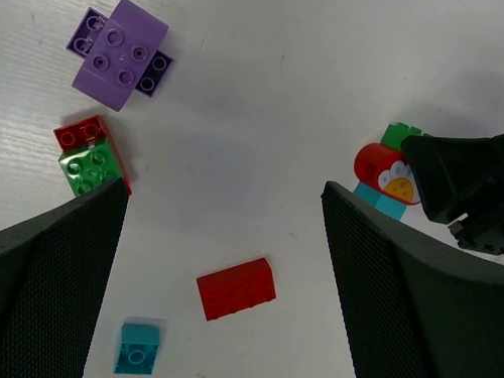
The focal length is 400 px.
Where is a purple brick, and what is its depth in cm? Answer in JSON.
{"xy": [117, 47], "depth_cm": 22.7}
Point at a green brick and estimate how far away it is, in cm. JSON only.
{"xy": [89, 166], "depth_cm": 25.9}
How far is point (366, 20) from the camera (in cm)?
32.1
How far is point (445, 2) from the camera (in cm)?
33.5
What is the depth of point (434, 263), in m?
0.074
